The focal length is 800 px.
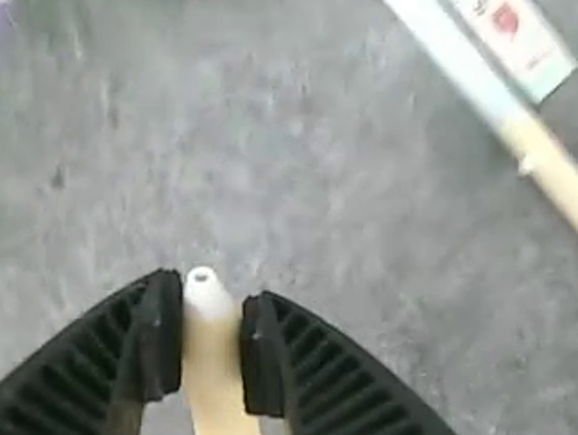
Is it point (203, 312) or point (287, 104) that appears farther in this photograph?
point (287, 104)

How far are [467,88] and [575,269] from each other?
0.072 metres

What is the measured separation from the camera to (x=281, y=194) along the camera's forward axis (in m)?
0.265

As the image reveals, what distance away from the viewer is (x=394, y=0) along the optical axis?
10.10 inches

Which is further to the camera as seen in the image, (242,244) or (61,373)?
(242,244)

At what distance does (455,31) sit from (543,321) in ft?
0.337

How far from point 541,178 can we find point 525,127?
1.8cm

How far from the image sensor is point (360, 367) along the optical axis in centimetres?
11.2

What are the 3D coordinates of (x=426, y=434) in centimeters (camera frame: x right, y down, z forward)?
(1.6, 2.6, 9.9)

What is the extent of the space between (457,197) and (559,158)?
0.114 ft

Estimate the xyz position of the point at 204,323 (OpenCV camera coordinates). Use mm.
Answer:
(-13, 17, 128)

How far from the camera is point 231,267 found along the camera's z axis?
0.267m

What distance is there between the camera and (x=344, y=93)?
261 mm

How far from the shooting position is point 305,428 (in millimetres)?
102

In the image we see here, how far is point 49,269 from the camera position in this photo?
10.33 inches

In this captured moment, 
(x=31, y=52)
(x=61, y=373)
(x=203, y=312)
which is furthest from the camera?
(x=31, y=52)

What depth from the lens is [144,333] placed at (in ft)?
0.382
